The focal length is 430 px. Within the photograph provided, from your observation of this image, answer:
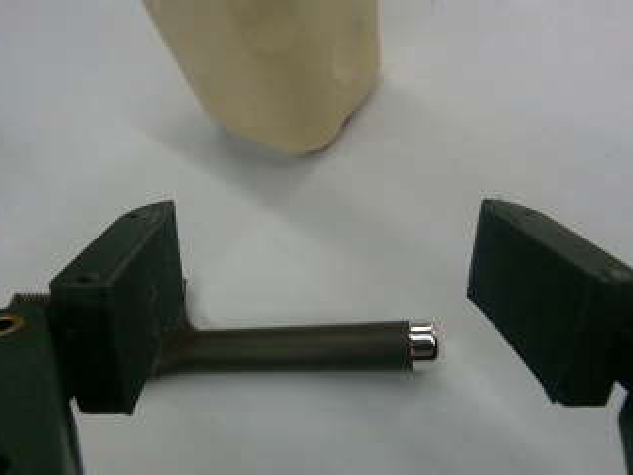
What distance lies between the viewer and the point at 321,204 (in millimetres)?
219

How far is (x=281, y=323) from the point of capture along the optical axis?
19.2 centimetres

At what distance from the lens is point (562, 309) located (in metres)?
0.077

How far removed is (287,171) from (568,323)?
0.576ft

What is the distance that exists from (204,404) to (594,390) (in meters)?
0.149

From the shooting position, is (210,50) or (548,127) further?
(548,127)

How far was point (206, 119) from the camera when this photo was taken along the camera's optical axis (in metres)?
0.263

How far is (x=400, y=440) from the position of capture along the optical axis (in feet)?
0.532

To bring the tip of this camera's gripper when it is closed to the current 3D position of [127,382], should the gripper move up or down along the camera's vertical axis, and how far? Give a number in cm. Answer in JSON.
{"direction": "down", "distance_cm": 1.9}

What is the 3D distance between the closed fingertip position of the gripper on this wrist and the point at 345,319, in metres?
0.082

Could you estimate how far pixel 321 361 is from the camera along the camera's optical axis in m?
0.169

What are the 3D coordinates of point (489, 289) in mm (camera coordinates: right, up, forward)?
(39, -12, 98)

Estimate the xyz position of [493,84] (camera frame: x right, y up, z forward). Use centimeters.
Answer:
(9.5, 8.3, 23.5)

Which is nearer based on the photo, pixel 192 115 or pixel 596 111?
pixel 596 111

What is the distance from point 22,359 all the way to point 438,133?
210mm

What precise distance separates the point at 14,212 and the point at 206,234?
0.135 m

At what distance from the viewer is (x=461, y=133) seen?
0.223m

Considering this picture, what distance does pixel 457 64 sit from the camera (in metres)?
0.247

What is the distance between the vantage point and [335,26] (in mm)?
184

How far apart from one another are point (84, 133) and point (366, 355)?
23.8 centimetres

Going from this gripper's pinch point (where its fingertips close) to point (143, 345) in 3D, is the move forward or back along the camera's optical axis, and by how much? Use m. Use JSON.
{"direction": "back", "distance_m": 0.034}

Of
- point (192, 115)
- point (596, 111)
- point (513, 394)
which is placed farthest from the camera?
point (192, 115)

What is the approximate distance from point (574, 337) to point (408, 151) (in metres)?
0.162

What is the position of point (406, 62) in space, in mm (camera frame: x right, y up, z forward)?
(53, 103, 255)

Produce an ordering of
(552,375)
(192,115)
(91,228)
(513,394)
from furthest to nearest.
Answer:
(192,115), (91,228), (513,394), (552,375)

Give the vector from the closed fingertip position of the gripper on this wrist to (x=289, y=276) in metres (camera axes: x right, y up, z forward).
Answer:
(-0.016, -0.012, 0.091)

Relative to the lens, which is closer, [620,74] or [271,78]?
[271,78]
